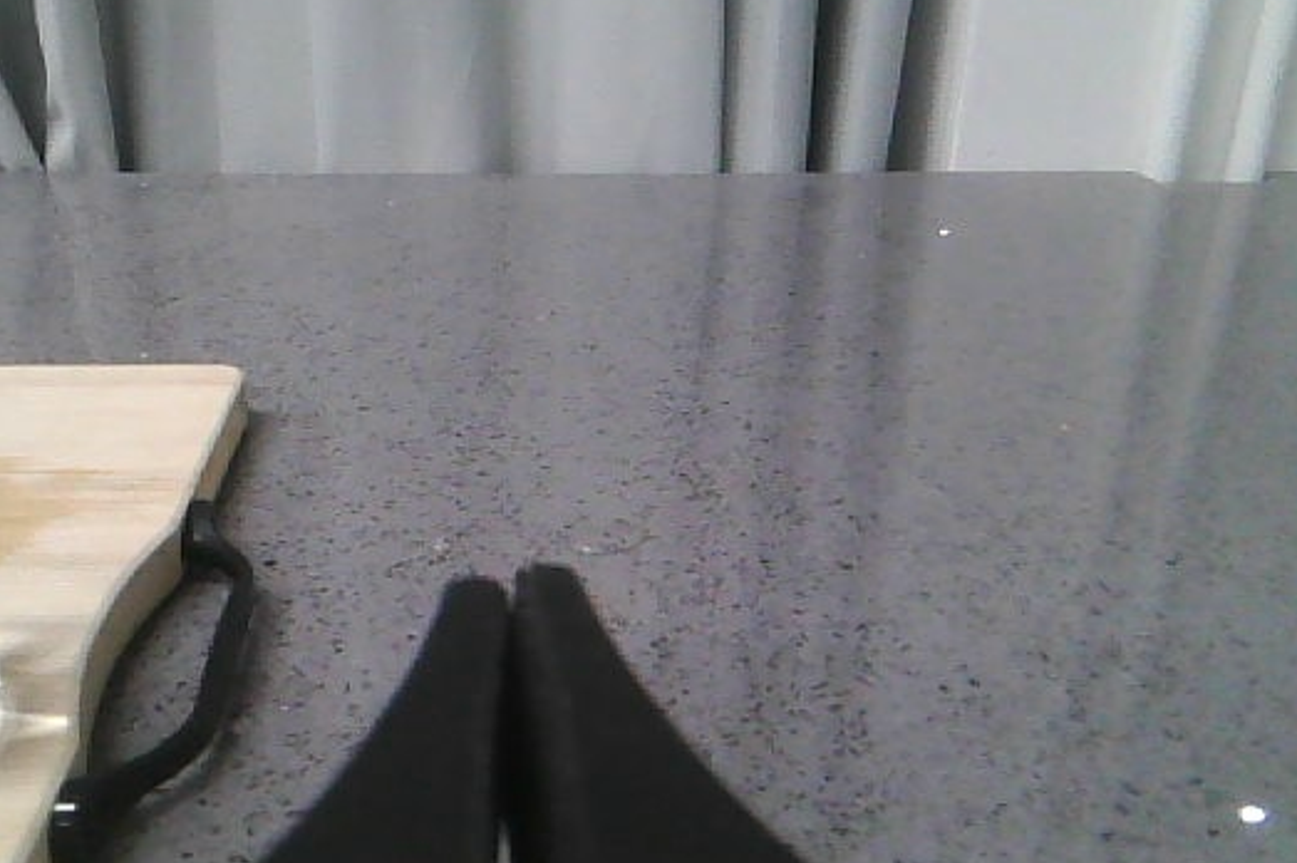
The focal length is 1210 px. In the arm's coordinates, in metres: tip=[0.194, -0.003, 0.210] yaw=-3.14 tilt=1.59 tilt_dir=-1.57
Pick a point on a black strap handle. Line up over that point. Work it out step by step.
Black strap handle: pixel (95, 802)
Spot straight below the gripper: below the picture
Error right in the picture ~ -0.078 m
Error up in the picture ~ 0.076 m
Picture right, in the arm's axes = (cos(yaw), sin(yaw)) = (cos(-3.14), sin(-3.14)) = (-1.000, -0.002)
Picture up, in the arm's axes = (-sin(yaw), cos(yaw)) = (0.002, -1.000)
Move = error right * picture right + error up * picture up = -0.078 * (-1.000, -0.002) + 0.076 * (0.002, -1.000) = (0.078, -0.076) m
New position = tip + move = (0.194, -0.003) + (0.078, -0.076) = (0.272, -0.079) m
Distance to move = sqrt(0.078**2 + (-0.076)**2) = 0.109 m
Lined up before the move (within 0.02 m)? 0.109 >= 0.02, so no
